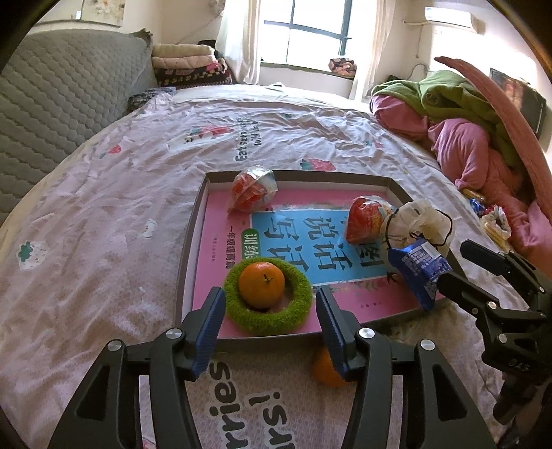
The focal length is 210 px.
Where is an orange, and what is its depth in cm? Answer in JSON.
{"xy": [262, 283], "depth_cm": 16.2}
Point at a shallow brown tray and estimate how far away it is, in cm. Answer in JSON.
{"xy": [191, 241], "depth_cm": 20.4}
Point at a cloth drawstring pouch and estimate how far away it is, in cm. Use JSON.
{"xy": [420, 221], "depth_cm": 19.3}
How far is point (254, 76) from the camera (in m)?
1.92
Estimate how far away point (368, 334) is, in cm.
7.1
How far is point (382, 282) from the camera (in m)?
0.20
